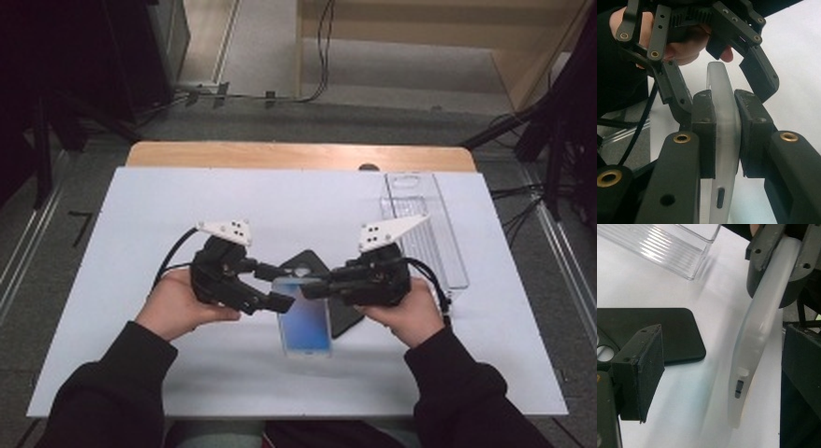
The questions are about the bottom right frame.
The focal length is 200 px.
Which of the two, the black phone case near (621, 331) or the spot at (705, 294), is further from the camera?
The spot at (705, 294) is the farther one.
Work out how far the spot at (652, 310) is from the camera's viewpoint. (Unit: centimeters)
The depth is 24.9 centimeters.
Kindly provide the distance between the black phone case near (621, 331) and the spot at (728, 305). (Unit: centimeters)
That's roughly 17.4 centimeters.
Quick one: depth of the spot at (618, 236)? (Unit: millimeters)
307 millimeters or so.
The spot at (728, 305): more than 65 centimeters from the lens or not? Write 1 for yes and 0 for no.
0
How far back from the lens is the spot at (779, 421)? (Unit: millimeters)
The depth is 252 millimeters.
